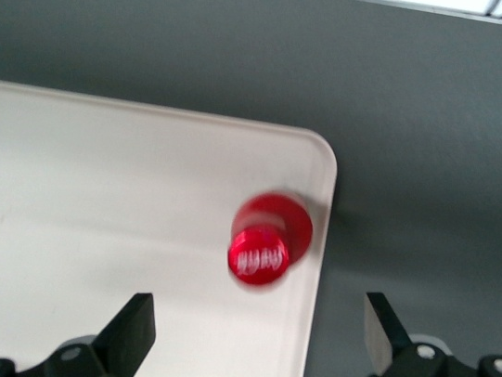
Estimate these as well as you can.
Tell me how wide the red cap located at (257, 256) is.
2.5 centimeters

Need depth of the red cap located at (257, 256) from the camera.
14.9 centimeters

